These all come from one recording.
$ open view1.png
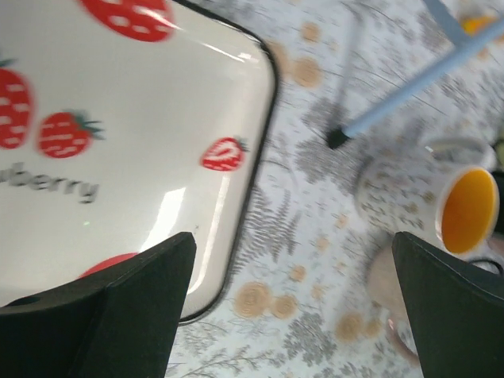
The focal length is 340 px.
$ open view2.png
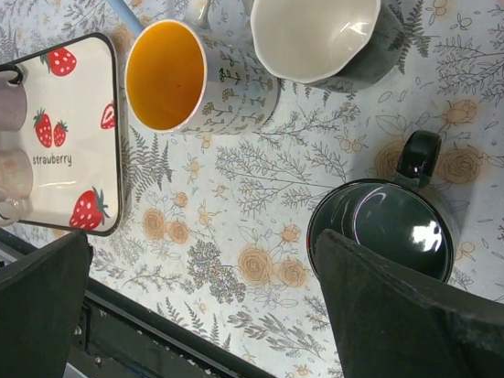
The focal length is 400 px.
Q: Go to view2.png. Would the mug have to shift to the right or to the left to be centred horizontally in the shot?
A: Left.
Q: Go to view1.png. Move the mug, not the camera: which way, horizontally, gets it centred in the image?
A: Left.
